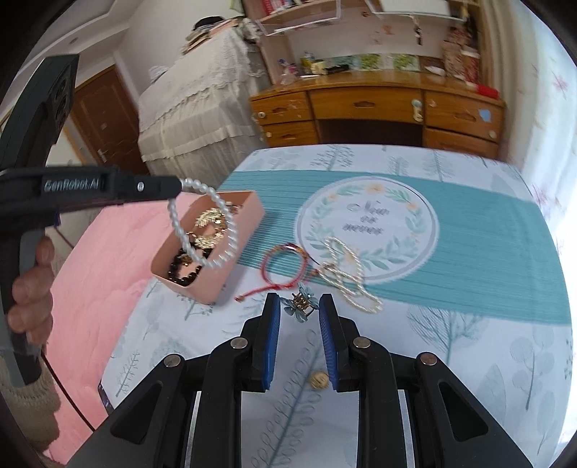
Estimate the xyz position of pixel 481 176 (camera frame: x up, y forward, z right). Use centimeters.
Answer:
(13.2, 29.4, 34.5)

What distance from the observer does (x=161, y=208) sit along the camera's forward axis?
81.7 cm

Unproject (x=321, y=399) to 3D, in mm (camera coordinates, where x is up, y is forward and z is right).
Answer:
(-142, 172, 23)

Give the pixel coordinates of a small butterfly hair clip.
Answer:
[301, 306]

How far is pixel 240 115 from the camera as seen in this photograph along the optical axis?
3.526 feet

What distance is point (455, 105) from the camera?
1.783ft

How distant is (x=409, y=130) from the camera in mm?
745

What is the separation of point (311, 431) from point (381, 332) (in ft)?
0.39

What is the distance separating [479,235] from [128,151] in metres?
3.45

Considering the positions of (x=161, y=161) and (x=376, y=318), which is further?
(x=161, y=161)

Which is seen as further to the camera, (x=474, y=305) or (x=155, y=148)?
(x=155, y=148)

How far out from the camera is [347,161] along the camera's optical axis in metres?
0.41

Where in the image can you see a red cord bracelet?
(285, 266)

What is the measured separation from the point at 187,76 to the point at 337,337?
1728 mm

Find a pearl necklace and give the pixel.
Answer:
(347, 277)

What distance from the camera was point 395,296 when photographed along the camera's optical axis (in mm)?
219

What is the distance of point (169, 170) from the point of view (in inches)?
64.52

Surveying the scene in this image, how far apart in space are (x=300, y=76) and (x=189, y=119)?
746 mm

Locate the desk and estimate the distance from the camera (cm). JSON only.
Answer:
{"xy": [469, 324], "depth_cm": 17.0}

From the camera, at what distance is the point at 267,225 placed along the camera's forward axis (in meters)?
0.35

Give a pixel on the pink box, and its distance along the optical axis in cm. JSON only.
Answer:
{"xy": [237, 248], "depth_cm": 31.0}

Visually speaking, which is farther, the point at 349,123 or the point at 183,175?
the point at 183,175
